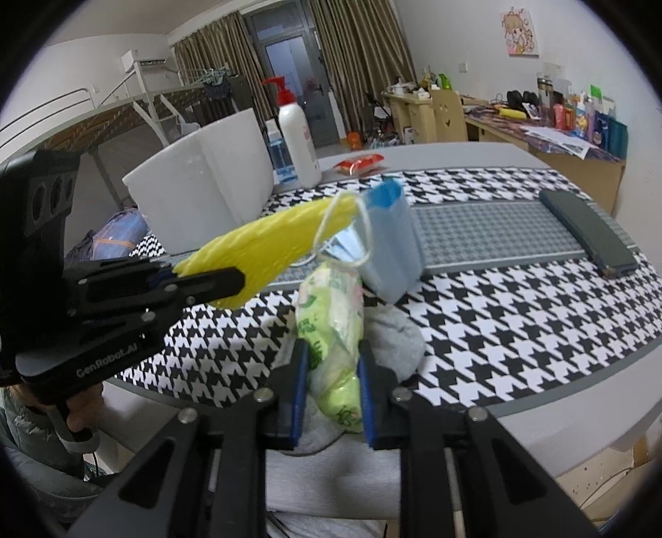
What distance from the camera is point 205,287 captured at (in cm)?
13.2

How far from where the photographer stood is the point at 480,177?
316 mm

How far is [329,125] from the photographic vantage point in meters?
3.36

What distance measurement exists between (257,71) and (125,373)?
4039 millimetres

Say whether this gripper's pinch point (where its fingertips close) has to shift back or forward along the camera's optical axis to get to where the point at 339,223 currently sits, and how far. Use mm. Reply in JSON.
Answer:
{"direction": "forward", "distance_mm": 23}

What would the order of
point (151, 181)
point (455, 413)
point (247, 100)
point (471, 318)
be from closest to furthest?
point (455, 413)
point (471, 318)
point (151, 181)
point (247, 100)

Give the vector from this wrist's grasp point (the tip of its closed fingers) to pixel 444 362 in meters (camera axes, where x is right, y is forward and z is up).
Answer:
(0.071, 0.016, -0.015)

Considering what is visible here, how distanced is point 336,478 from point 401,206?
166 millimetres

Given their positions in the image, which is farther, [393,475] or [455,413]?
[393,475]

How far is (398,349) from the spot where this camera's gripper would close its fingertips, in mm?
42

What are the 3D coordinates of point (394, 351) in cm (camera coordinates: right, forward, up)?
(3.7, 14.5, -4.1)

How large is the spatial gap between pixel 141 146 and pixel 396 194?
341.7 cm

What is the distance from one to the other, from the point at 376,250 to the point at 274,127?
368 mm

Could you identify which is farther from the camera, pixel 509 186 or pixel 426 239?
pixel 509 186

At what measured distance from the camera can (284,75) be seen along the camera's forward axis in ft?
9.15

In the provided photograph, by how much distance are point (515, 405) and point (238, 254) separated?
191 millimetres

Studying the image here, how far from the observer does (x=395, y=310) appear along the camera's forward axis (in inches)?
6.67

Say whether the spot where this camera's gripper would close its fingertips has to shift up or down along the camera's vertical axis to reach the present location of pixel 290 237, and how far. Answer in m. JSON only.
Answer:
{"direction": "up", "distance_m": 0.063}

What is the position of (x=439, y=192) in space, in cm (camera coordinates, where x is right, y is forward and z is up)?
(14.3, 30.2, 12.0)

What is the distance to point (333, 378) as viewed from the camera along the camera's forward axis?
96 mm

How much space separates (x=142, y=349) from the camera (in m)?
0.09

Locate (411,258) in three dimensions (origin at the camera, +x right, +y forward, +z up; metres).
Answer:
(0.058, 0.177, 0.017)

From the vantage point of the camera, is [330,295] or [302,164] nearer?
[330,295]

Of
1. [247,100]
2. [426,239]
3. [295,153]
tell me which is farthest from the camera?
[247,100]

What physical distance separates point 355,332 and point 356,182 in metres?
0.32

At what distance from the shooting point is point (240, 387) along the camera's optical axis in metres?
0.17

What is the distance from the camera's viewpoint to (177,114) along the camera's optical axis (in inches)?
58.11
